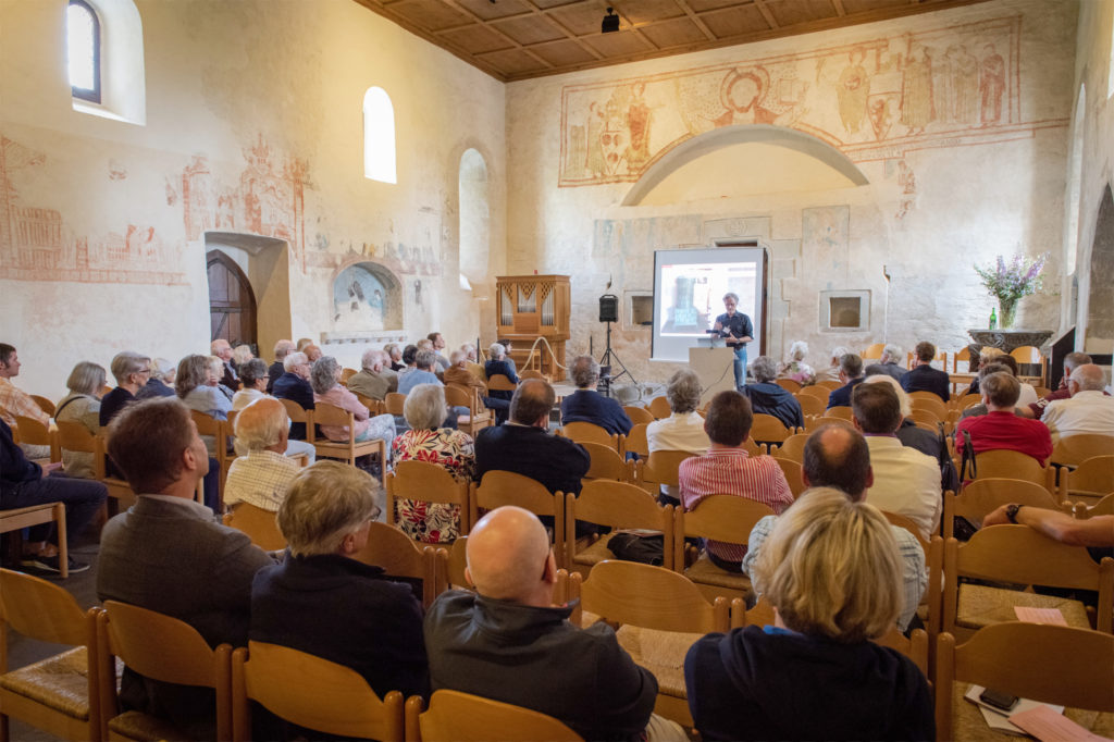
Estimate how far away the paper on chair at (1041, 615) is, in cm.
243.2
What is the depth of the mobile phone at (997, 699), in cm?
196.1
